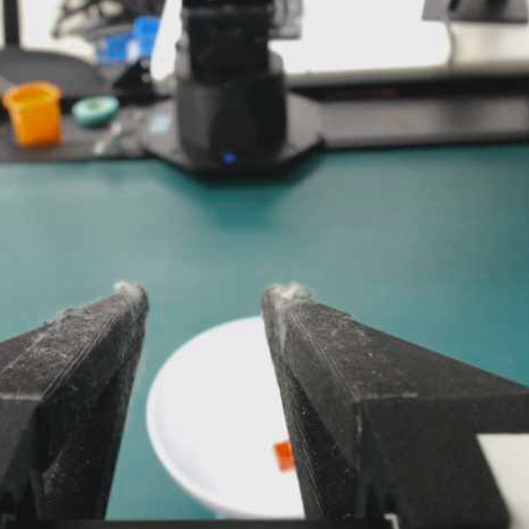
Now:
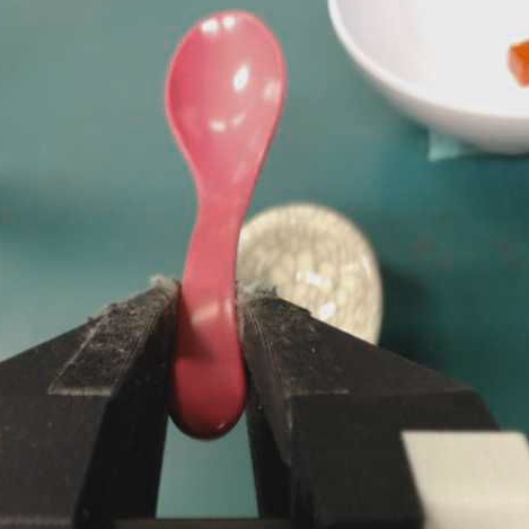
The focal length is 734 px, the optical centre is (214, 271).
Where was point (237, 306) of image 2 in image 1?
moved
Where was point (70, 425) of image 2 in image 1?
on the gripper
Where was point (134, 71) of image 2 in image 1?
hidden
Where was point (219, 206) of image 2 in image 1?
out of view
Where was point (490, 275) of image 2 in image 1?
out of view
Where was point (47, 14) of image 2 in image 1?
out of view
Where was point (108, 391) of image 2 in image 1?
on the gripper
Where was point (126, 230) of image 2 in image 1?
out of view
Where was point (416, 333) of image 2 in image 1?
out of view
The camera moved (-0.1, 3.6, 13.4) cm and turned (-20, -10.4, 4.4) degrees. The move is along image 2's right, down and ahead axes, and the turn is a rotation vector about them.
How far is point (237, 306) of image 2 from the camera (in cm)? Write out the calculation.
Same point in image 1: it moved, so can't triangulate
Depth by eye ~ 14.5 cm
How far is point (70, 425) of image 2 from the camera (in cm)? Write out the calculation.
Same point in image 1: it moves with the camera, so can't triangulate
Depth by eye ~ 8.1 cm
